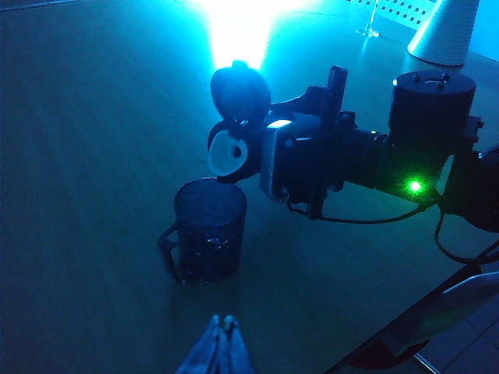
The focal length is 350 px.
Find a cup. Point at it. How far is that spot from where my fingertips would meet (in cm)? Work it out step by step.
Where the fingertips would meet: pixel (221, 329), depth: about 9.5 cm
Cup: pixel (209, 238), depth: about 36.5 cm
Ahead = object depth - fingertip depth = 36.5 - 9.5 = 27.0 cm
Right of the fingertips: about -3.9 cm
Down from the fingertips: about 1.4 cm
Straight-line distance = sqrt(ahead^2 + right^2 + down^2) = sqrt(27.0^2 + (-3.9)^2 + 1.4^2) = 27.3 cm
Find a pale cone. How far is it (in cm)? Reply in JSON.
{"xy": [447, 31], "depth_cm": 97.6}
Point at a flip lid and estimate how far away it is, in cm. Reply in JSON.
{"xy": [240, 93], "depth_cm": 32.2}
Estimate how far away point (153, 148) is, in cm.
61.2
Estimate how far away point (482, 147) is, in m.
0.705
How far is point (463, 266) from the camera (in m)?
0.468
